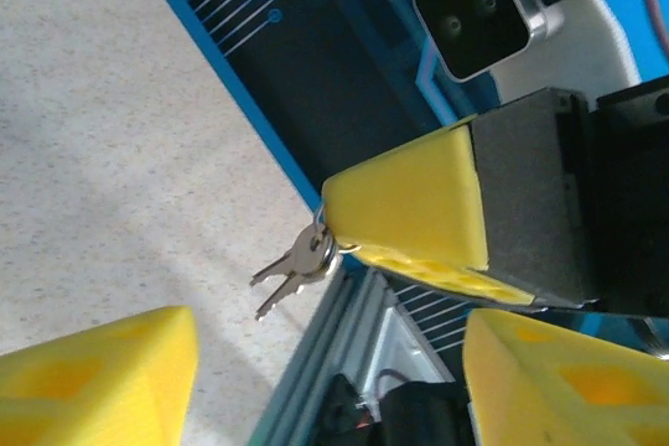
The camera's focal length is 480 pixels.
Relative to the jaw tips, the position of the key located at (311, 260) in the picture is higher.
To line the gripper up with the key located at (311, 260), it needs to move 0.5 cm left.
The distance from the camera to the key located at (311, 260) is 12.6 cm.
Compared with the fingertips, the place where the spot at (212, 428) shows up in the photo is lower.
